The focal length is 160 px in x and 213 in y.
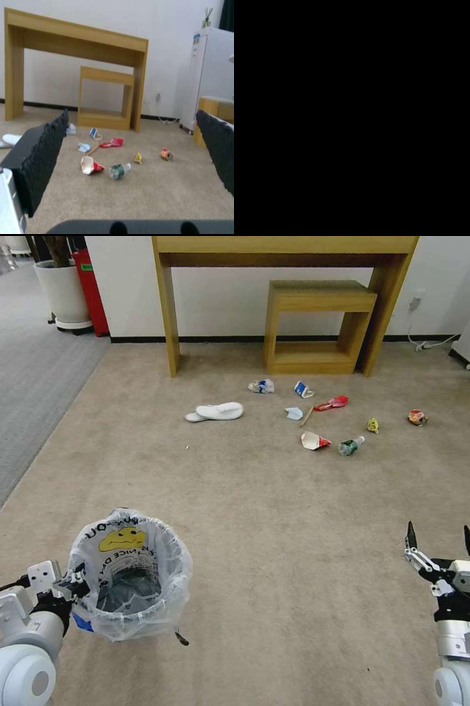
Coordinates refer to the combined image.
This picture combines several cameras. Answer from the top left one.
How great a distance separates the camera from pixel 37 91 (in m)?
2.10

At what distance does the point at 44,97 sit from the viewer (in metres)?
2.13

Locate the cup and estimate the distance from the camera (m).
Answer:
(90, 165), 0.934 m

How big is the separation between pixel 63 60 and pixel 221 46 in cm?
200.7

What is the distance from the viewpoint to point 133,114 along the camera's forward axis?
1831 mm

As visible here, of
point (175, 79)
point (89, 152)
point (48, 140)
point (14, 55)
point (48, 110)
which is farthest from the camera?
point (175, 79)

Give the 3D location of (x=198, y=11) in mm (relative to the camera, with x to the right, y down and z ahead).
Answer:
(1255, -1219, 2349)

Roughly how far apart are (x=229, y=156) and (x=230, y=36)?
232.6cm

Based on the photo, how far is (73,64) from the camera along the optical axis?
2149 mm

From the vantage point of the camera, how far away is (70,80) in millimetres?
2169

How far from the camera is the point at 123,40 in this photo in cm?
161.1

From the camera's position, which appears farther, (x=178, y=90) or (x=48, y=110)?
(x=178, y=90)

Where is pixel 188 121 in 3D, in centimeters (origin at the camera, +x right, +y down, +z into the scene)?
(96.0, 4.4, 206.8)

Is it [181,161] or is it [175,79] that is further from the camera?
[175,79]

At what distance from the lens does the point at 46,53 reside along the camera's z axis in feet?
6.77

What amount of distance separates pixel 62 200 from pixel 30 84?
1723 mm

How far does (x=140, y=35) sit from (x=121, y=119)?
1.07 meters

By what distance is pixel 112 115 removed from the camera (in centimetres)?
190.8
